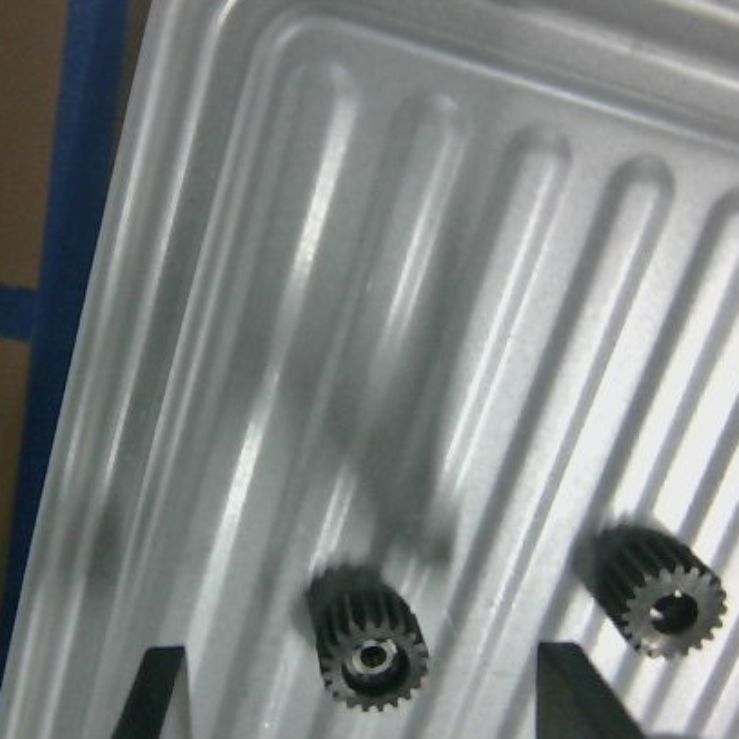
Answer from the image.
The alignment correction needed for the ribbed metal tray seen at (x=260, y=220) in the end effector's frame is 0.7 inches to the left and 3.4 inches up.
